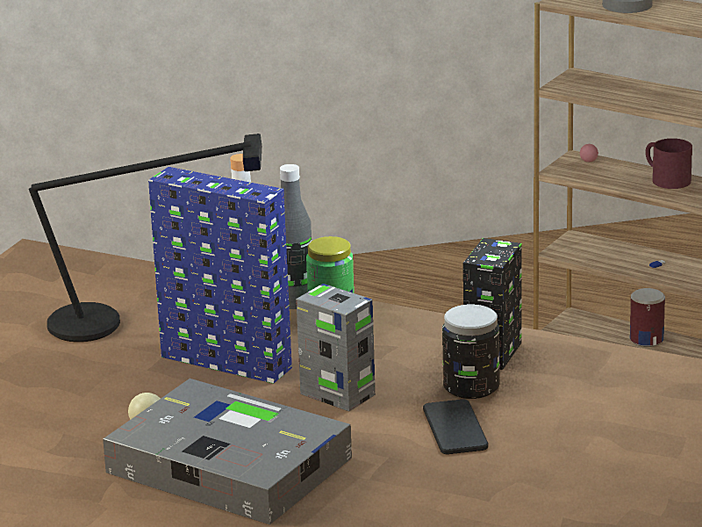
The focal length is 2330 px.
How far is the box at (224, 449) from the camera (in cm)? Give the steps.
Real span ≈ 29.3 cm
Opposite edges: (128, 422), (325, 478)
Apparent span = sqrt((325 - 128)^2 + (478 - 422)^2) = 205 px
Depth = focal length * real span / apparent span = 2330 * 29.3 / 205 = 333.0 cm
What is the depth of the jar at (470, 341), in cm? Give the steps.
Real span ≈ 13.6 cm
Opposite edges: (470, 305), (470, 398)
Apparent span = 398 - 305 = 93 px
Depth = focal length * real span / apparent span = 2330 * 13.6 / 93 = 340.7 cm
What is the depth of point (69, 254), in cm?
391.7
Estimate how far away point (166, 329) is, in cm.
353.9
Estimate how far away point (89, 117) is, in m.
5.72
